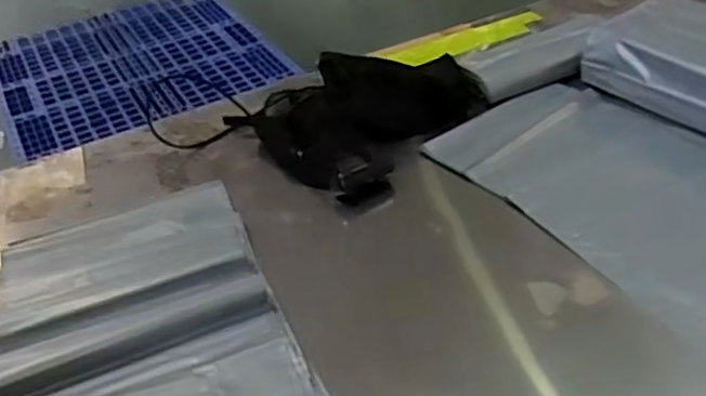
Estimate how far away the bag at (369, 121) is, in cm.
124.4
